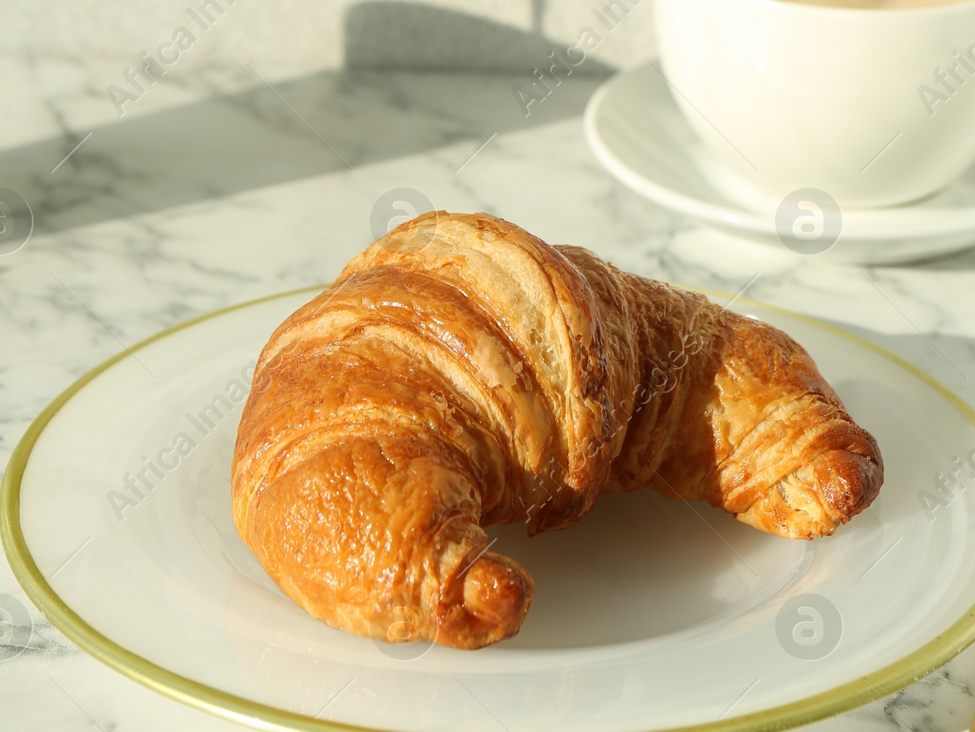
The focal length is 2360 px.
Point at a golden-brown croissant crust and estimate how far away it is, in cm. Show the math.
Location: (510, 426)
Edges: (237, 453), (832, 393)
Size in the image = √((832 - 237)² + (453 - 393)²) = 598 px
Real size ≈ 13.1 cm
Distance from the camera = focal length · real size / size in the image = 2360 · 13.1 / 598 = 51.7 cm
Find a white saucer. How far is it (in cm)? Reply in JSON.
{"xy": [867, 235], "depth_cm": 64.2}
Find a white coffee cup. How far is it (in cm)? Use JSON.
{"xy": [867, 58], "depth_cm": 63.1}
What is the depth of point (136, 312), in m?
0.62
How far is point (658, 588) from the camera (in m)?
0.52
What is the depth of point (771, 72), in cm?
64.0
